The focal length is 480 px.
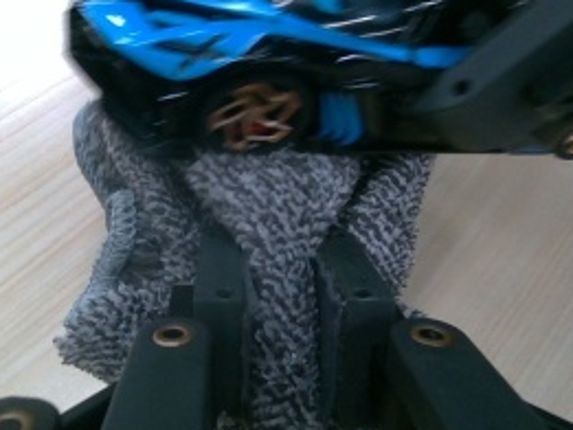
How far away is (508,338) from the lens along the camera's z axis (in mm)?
168

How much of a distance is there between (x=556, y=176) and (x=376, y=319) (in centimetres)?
16.2

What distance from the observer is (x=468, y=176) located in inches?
7.86

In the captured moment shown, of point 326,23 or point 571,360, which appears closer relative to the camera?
point 326,23

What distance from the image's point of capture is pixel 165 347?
6.5 centimetres

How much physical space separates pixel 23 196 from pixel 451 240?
161mm

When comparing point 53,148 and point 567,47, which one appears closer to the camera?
point 567,47

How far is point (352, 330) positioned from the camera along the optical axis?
76 millimetres

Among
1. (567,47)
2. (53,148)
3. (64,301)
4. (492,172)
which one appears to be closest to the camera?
(567,47)

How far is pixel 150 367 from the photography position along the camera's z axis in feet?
0.200

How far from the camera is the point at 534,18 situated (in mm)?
84

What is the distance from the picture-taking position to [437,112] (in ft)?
0.303

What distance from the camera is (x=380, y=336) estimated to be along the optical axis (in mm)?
77

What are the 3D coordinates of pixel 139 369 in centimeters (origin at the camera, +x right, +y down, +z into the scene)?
(-2.0, 2.1, 6.1)

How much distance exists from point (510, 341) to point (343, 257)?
108 millimetres

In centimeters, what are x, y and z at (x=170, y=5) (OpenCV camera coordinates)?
(-2.2, -3.9, 8.8)

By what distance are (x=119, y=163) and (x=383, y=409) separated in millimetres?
75
